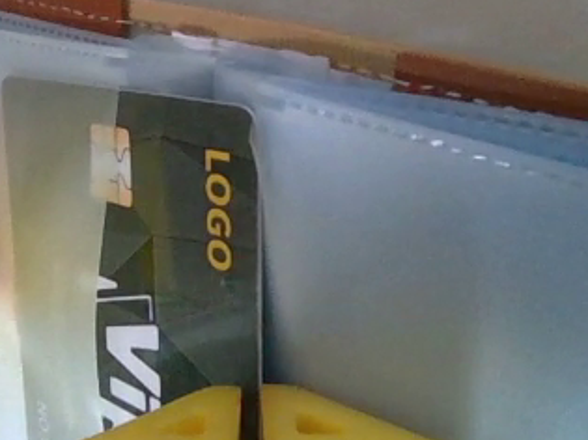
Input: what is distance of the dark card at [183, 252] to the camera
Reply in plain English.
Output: Seen from the camera, the dark card at [183, 252] lies at a depth of 93 mm.
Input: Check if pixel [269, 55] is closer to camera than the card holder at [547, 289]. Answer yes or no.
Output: no
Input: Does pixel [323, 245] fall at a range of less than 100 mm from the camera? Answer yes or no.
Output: yes
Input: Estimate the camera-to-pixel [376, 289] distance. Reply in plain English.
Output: Seen from the camera, pixel [376, 289] lies at a depth of 81 mm.
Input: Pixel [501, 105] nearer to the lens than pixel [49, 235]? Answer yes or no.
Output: yes
